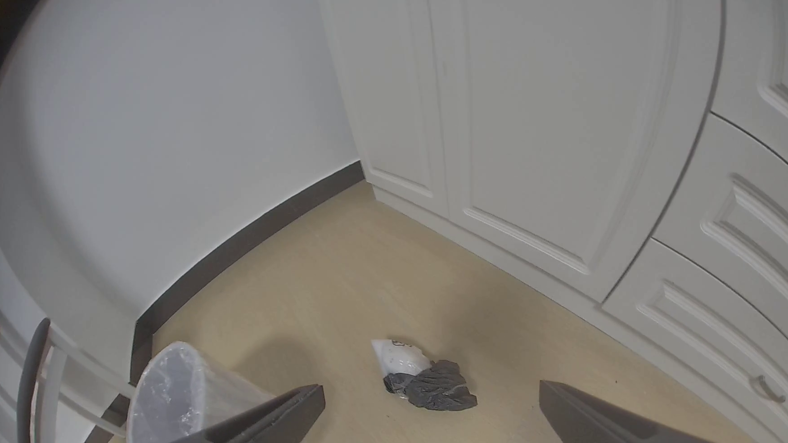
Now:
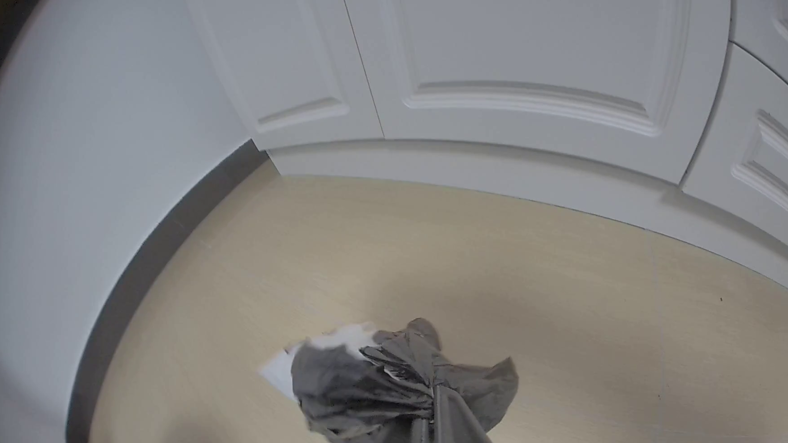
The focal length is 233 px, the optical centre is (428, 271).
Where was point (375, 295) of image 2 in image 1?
[418, 307]
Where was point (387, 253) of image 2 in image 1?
[431, 287]
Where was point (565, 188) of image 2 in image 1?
[538, 283]
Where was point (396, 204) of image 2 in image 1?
[445, 257]
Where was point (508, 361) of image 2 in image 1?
[465, 357]
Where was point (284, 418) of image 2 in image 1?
[355, 349]
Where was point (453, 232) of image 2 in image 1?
[468, 287]
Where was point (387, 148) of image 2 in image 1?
[449, 223]
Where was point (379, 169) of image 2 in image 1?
[442, 230]
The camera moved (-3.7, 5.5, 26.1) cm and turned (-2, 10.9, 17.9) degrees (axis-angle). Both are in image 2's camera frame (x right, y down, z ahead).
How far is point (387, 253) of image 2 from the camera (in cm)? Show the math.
Match in image 1: (431, 287)
Lens distortion: small
Corrected for the turn = (431, 287) rotated by (2, -10.9, -17.9) degrees = (391, 284)
Disparity in y = 284 - 253 = 31 px
Pixels from centre = 284 - 271 = 13 px
Depth = (focal length × move down - pixels from centre × move ahead) / disparity = (233 × 5.5 - 13 × 26.1) / 31 = (1281.5 - 339.3) / 31 = 942.2 / 31 = 30.4 cm
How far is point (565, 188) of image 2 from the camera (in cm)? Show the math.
Match in image 1: (538, 283)
Lens distortion: too large to triangulate
Depth ≈ 27.4 cm
